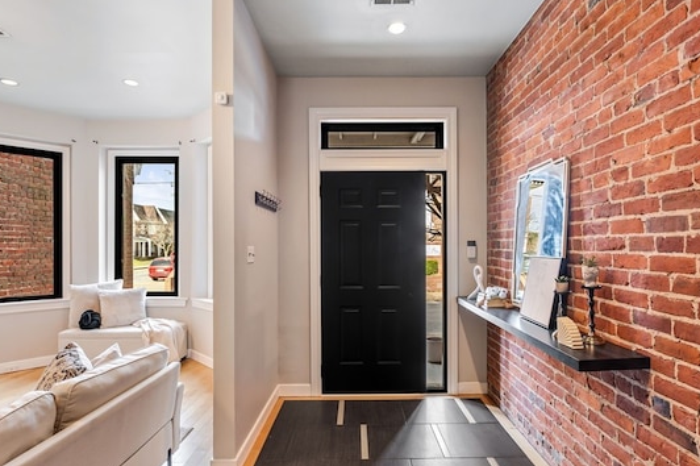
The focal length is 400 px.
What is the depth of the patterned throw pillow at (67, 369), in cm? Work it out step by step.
Edges: (35, 387), (90, 360)
Physical size: about 28.6 cm
Apparent size = sqrt((90 - 35)^2 + (387 - 360)^2) = 61 px
Distance from the camera = focal length * physical size / apparent size = 400 * 28.6 / 61 = 187.5 cm
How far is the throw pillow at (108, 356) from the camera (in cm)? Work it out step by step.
Edges: (91, 363), (121, 349)
Physical size: about 17.1 cm
Apparent size = sqrt((121 - 91)^2 + (363 - 349)^2) = 33 px
Distance from the camera = focal length * physical size / apparent size = 400 * 17.1 / 33 = 207.3 cm
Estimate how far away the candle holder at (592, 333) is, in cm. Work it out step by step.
Edges: (590, 285), (595, 346)
Physical size: about 29.0 cm
Apparent size = sqrt((595 - 590)^2 + (346 - 285)^2) = 61 px
Distance from the camera = focal length * physical size / apparent size = 400 * 29.0 / 61 = 190.2 cm
